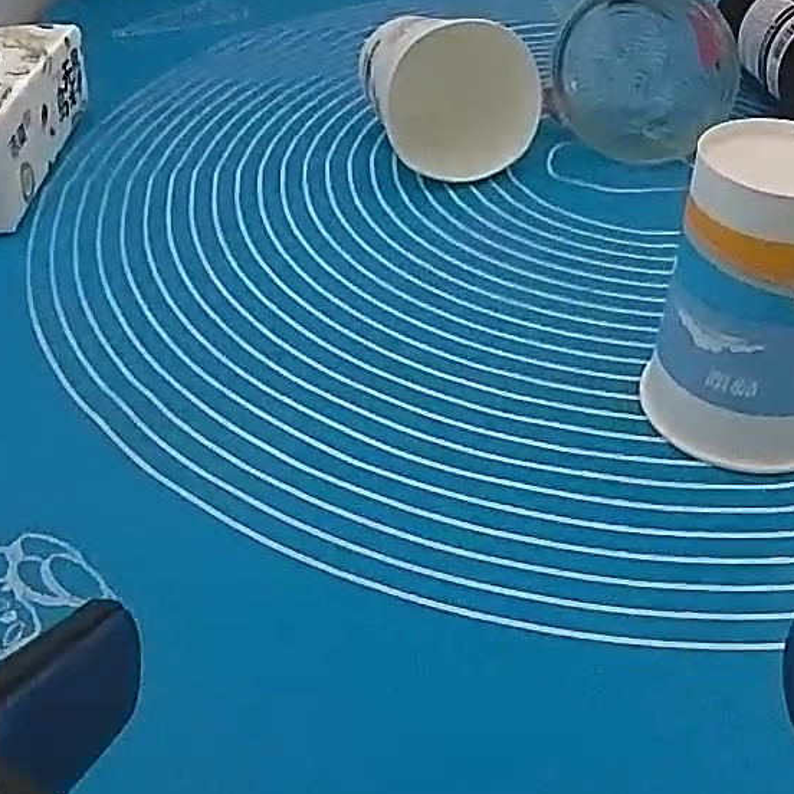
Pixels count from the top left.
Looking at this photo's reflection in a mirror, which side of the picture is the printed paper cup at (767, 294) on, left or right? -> Left
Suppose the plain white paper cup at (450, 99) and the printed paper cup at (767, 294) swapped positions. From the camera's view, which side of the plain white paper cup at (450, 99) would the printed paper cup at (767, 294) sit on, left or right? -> Left
